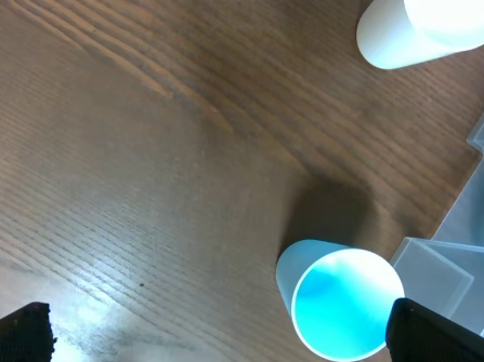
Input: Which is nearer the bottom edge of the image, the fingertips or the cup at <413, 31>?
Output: the fingertips
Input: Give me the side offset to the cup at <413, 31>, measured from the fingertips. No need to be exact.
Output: right 13 centimeters
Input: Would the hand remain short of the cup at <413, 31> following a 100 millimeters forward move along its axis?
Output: yes
